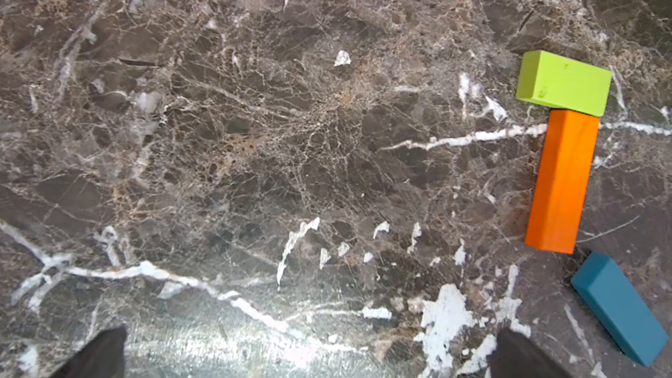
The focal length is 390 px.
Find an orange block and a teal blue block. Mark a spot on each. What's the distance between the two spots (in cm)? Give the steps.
Orange block: at (572, 127), depth: about 25.6 cm
Teal blue block: at (598, 282), depth: about 27.1 cm
Offset across the image: about 10.6 cm
Depth offset = 27.1 - 25.6 = 1.5 cm
Total distance = sqrt(offset across the image^2 + depth offset^2) = sqrt(10.6^2 + 1.5^2) = 10.7 cm
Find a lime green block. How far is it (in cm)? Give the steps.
Pixel: (564, 84)
Edges: (520, 72), (608, 94)
Size in the image = sqrt((608 - 520)^2 + (94 - 72)^2) = 91 px
Actual size: about 6.4 cm
Distance from the camera = focal length * actual size / size in the image = 390 * 6.4 / 91 = 27.4 cm
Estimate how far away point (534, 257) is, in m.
0.275
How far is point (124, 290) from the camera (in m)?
0.207
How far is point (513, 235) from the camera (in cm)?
26.9
